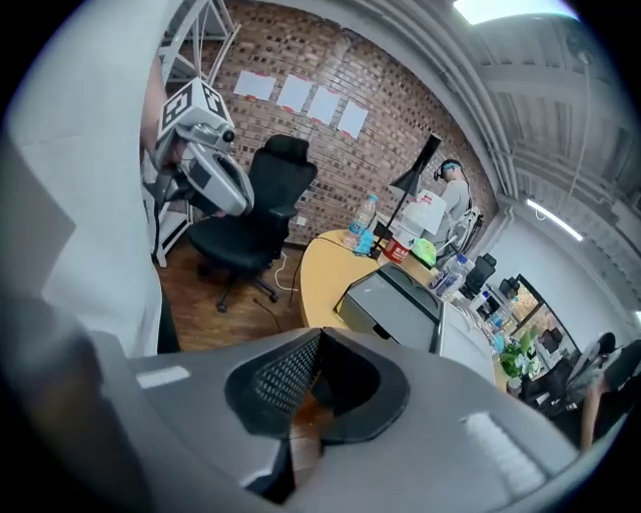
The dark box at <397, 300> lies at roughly 31.9 cm from the camera.
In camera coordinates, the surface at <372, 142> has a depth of 126.0 cm.
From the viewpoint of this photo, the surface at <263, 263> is 81.9 cm away.
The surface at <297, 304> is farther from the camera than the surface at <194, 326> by 46.9 cm.
